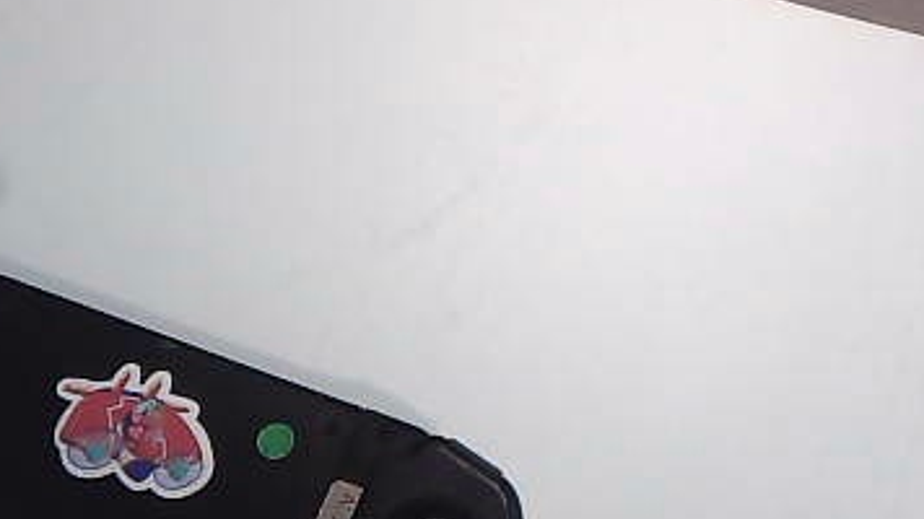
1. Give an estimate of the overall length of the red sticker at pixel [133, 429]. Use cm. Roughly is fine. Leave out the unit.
4
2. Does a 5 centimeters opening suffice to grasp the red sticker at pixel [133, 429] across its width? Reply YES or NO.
YES.
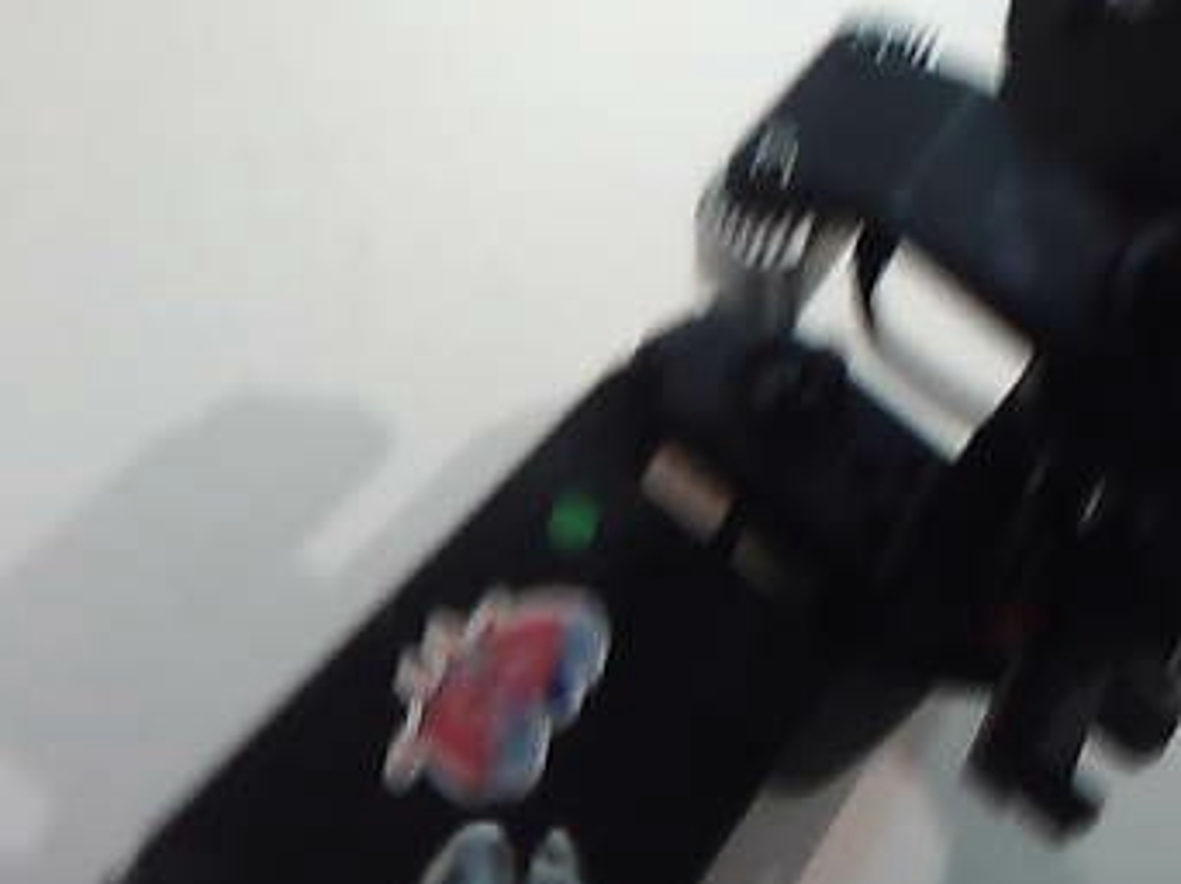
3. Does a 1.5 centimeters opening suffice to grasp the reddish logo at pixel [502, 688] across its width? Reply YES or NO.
NO.
